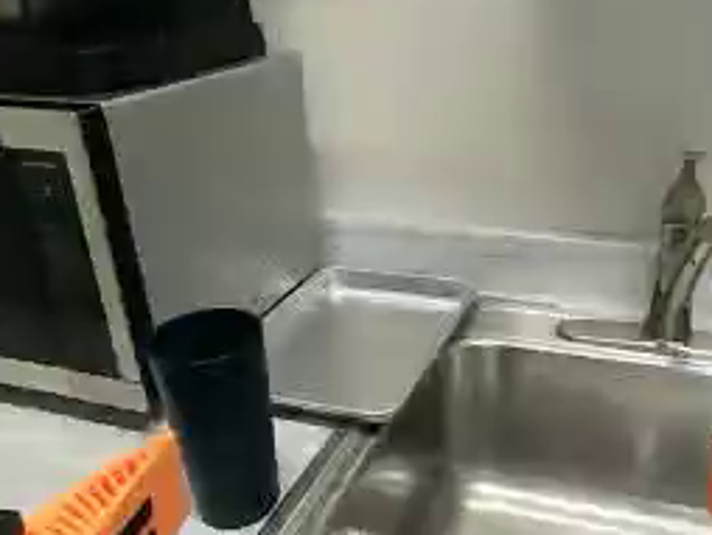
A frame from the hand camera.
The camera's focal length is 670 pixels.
**Within the frame, could more equal-width items be lined up side by side to the right of the dark cup than to its left?**
Yes.

**To get rid of the dark cup with a single half-width crop, which side should I cut away, right or left?**
Left.

